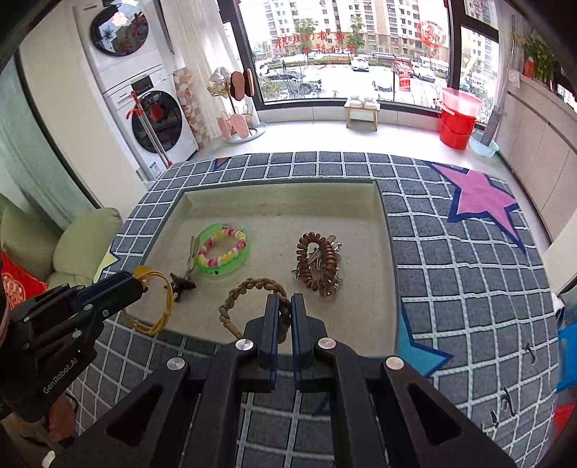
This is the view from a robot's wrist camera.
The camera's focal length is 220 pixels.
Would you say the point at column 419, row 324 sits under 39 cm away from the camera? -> Yes
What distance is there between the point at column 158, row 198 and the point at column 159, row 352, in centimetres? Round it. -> Around 31 cm
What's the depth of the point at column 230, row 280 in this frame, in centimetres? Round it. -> Around 25 cm
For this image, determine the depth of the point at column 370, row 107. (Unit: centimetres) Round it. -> Around 134 cm
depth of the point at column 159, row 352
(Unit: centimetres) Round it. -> Around 21 cm
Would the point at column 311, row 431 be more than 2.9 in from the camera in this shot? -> Yes
